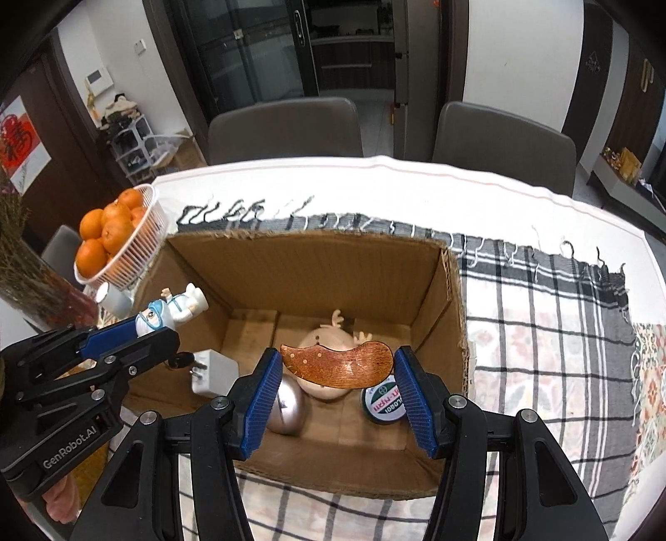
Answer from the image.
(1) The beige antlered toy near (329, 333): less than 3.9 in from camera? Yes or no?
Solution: No.
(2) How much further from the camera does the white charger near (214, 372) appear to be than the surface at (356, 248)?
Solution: 1.9 in.
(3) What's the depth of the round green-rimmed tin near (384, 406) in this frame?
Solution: 8.4 in.
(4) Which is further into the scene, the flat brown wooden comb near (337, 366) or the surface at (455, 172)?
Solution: The surface at (455, 172).
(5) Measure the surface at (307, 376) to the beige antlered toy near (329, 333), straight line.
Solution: 5.0 in.
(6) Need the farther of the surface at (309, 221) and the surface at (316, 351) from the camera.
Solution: The surface at (309, 221).
